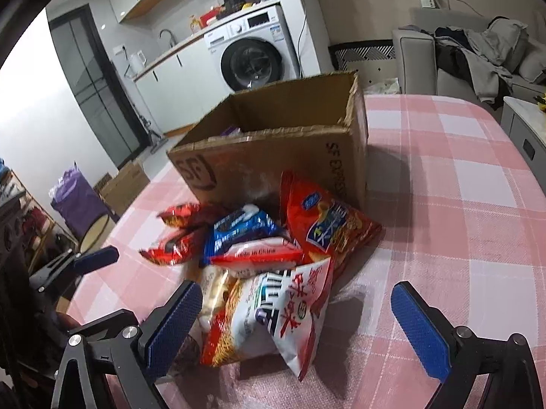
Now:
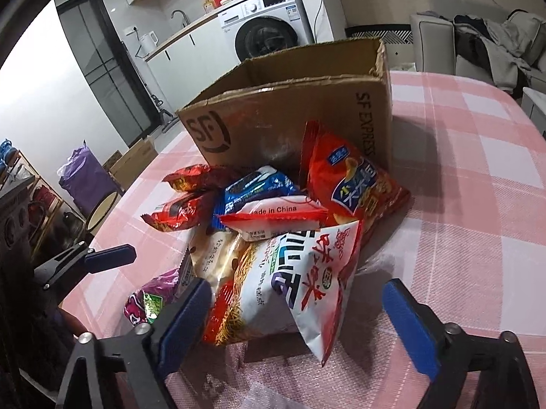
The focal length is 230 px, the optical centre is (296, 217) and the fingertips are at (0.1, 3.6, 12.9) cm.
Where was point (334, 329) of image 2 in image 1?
[309, 352]
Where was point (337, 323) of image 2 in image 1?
[312, 347]
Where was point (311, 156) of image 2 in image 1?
[287, 201]
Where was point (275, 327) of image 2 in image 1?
[261, 351]
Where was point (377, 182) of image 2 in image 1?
[348, 221]
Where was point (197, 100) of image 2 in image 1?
[184, 142]
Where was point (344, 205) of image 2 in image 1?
[317, 244]
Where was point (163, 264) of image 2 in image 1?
[160, 294]
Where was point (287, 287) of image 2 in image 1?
[268, 319]
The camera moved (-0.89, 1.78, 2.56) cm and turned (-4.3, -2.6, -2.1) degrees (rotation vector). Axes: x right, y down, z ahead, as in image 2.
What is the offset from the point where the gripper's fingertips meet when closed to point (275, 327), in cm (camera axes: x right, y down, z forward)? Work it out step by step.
Match in image 1: (261, 351)
Lens distortion: too large to triangulate
Depth by eye ≈ 12.4 cm
Right of the camera ≈ -1.2 cm
Down from the camera ≈ 6.4 cm
From the fingertips = (right, down, depth) − fingertips = (-1.2, 6.4, 12.4) − (0.1, 3.6, 12.9) = (-1.3, 2.8, -0.5) cm
Between the fingers? no
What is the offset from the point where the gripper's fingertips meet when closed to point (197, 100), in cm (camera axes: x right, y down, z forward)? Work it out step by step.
Match in image 1: (184, 142)
Lens distortion: too large to triangulate
Depth by eye ≈ 23.9 cm
Right of the camera ≈ -12.3 cm
Down from the camera ≈ -14.6 cm
From the fingertips = (right, down, depth) − fingertips = (-12.3, -14.6, 23.9) − (0.1, 3.6, 12.9) = (-12.4, -18.2, 11.0) cm
Between the fingers? no
